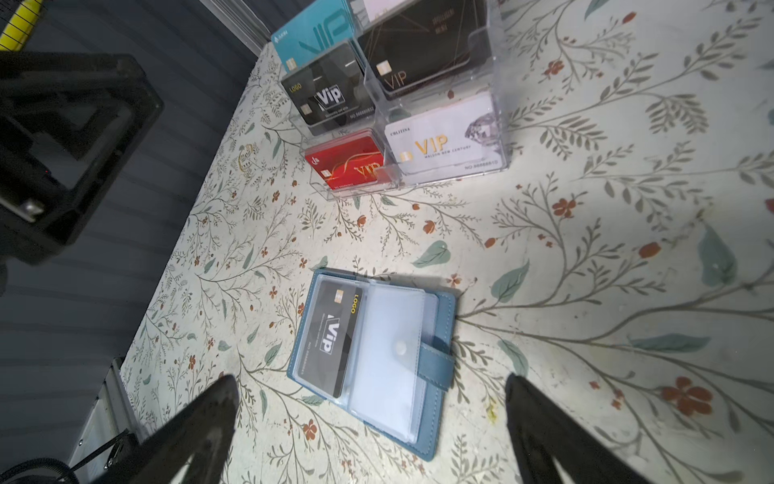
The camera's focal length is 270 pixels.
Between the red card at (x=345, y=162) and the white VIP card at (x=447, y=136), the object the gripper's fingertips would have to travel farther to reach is the red card.
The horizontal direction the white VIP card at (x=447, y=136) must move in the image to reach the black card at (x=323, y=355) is left.
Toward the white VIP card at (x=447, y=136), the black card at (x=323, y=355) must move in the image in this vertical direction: up.
